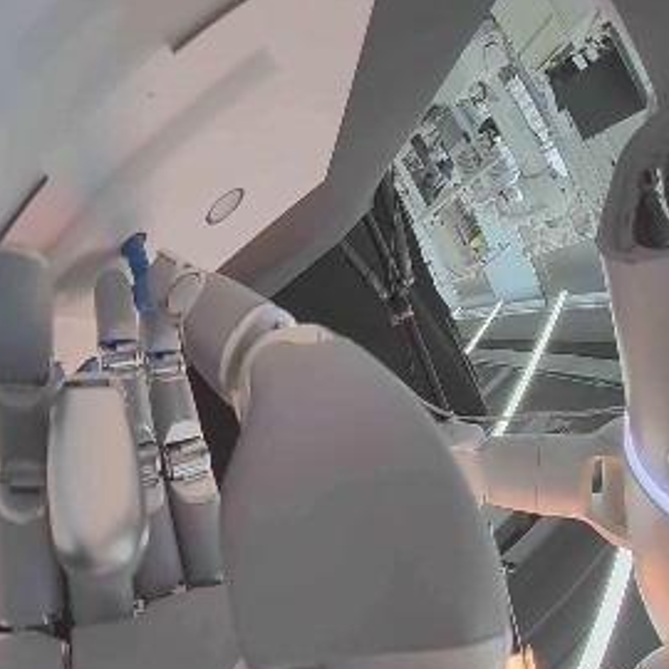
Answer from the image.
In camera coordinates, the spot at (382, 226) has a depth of 74.2 cm.
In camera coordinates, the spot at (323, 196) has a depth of 31.7 cm.
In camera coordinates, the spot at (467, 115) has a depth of 308.9 cm.
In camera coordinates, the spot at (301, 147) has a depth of 18.1 cm.
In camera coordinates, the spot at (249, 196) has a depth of 18.3 cm.
